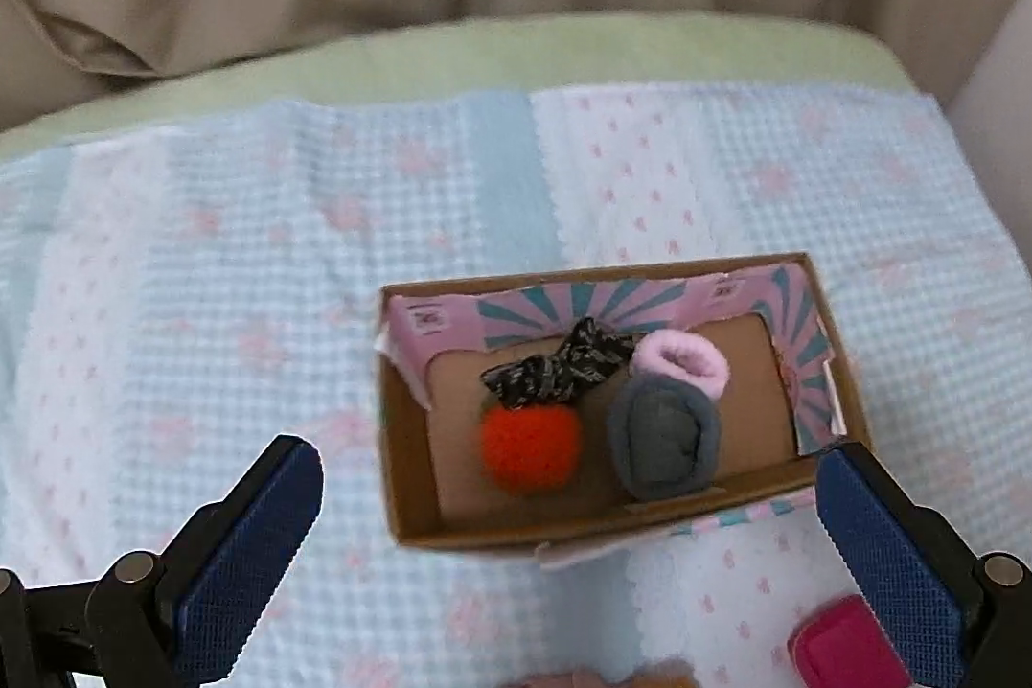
If the image is given a quarter turn clockwise, would the red knitted ball end up above or below the magenta soft block at pixel [843, 661]?
above
Trimming the picture from its right side, which would disappear sooner: the pink scrunchie or the magenta soft block at pixel [843, 661]?
the magenta soft block
If the photo were flipped upside down, which of the pink scrunchie or the magenta soft block at pixel [843, 661] would end up nearer the bottom edge?
the pink scrunchie
